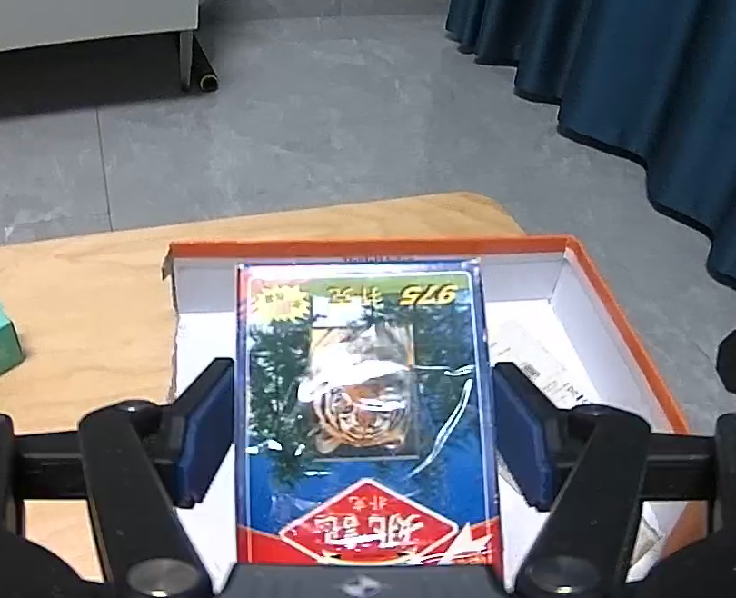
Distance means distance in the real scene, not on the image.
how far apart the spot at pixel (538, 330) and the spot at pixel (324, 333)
26.4 centimetres
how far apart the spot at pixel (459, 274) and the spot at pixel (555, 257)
25.0 centimetres
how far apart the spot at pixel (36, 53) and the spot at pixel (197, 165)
64.7 centimetres
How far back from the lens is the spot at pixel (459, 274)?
15.9 centimetres
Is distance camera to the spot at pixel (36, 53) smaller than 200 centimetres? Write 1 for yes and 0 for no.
1
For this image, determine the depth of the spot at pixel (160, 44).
150.6 centimetres
